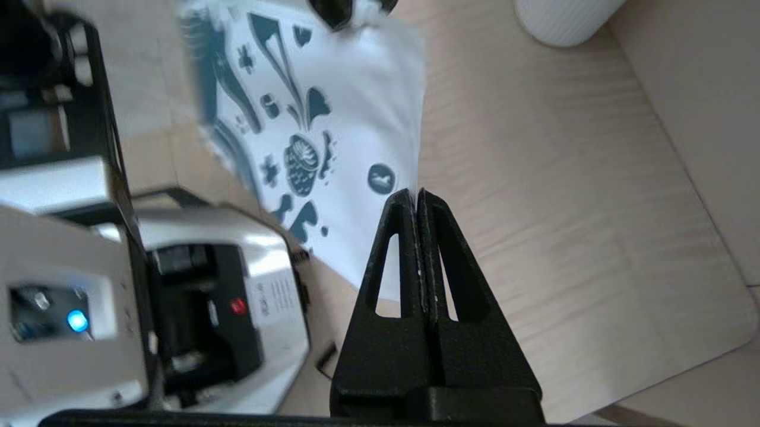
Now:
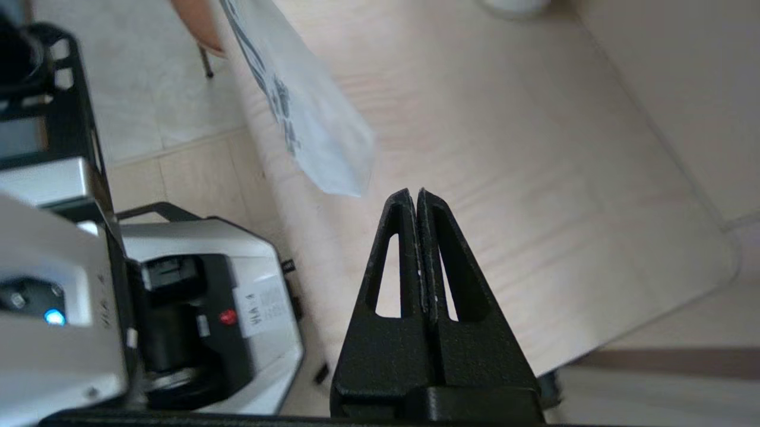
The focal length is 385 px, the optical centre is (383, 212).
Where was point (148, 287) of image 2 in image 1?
[160, 270]
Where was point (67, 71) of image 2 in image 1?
[86, 61]
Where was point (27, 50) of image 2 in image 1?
[47, 41]
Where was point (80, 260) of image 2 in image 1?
[104, 270]
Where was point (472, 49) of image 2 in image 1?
[509, 80]
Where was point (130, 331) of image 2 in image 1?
[151, 335]
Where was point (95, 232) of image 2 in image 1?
[117, 238]
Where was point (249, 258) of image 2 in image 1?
[260, 249]
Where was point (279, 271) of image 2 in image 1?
[289, 264]
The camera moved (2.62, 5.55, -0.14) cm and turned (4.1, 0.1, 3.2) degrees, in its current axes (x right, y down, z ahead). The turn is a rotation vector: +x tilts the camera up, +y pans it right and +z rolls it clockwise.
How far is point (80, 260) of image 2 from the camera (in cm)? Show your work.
Match in image 1: (104, 270)
Lens distortion: small
With the camera's turn undone = (104, 270) rotated by (-4.1, -0.1, -3.2) degrees = (103, 314)
Parallax in y = 314 - 260 = 54 px
Pixels from centre = 314 - 212 = 102 px
Depth = (focal length * move down - pixels from centre * move ahead) / parallax = (385 * 5.55 - 102 * (-0.14)) / 54 = (2136.75 - (-14.28)) / 54 = 2151.03 / 54 = 39.8 cm
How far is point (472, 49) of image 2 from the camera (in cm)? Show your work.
Match in image 1: (509, 80)
Lens distortion: small
With the camera's turn undone = (509, 80) rotated by (-4.1, -0.1, -3.2) degrees = (499, 104)
Parallax in y = 104 - 49 = 55 px
Pixels from centre = 104 - 212 = -108 px
Depth = (focal length * move down - pixels from centre * move ahead) / parallax = (385 * 5.55 - (-108) * (-0.14)) / 55 = (2136.75 - 15.12) / 55 = 2121.63 / 55 = 38.6 cm
